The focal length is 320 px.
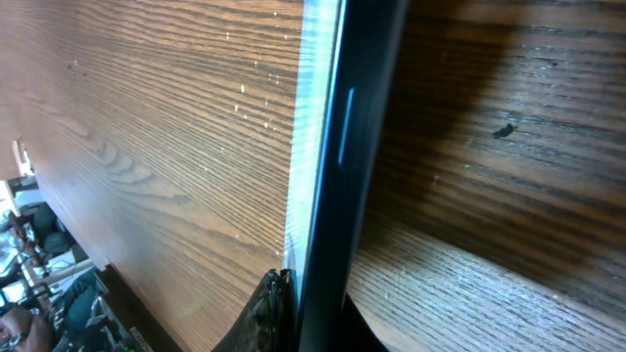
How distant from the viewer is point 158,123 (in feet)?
0.67

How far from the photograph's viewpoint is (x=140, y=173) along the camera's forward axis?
25.2 centimetres

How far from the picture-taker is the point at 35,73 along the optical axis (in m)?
0.39

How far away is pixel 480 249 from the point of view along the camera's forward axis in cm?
9.2

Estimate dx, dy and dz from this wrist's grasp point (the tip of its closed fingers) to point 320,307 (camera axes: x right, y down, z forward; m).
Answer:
(0.002, -0.010, -0.035)

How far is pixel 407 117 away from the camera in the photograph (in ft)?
0.31

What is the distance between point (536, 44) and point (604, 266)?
0.05 m

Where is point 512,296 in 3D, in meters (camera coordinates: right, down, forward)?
(0.058, 0.035, 0.090)

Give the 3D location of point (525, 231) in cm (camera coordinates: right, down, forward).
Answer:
(5.6, 1.5, 8.2)

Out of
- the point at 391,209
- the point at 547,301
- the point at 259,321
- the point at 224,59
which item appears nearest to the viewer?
the point at 259,321

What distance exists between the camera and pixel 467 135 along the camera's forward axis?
8.5 cm

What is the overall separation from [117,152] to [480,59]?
0.28 m

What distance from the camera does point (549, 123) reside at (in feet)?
0.24

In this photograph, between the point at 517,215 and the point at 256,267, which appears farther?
the point at 256,267

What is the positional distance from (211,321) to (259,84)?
0.20 m

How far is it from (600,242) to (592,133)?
2.6 centimetres

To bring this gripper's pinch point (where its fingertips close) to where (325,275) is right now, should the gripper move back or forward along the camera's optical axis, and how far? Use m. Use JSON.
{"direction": "back", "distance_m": 0.036}

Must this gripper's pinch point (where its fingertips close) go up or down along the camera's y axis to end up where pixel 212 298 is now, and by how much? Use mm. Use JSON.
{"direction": "down", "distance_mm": 56}

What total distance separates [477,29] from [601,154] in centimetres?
3.9

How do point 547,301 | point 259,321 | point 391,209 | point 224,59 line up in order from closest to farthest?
point 259,321 → point 547,301 → point 391,209 → point 224,59

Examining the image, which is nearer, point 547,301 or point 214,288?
point 547,301

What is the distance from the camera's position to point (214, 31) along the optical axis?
0.14m

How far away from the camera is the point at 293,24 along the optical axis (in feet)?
0.36

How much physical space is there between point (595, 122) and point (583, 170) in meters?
0.01

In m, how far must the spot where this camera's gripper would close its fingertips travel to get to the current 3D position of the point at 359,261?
0.04

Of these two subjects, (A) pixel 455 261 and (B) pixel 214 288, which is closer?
(A) pixel 455 261

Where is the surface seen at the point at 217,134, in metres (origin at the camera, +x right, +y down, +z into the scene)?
(-0.047, -0.020, 0.162)
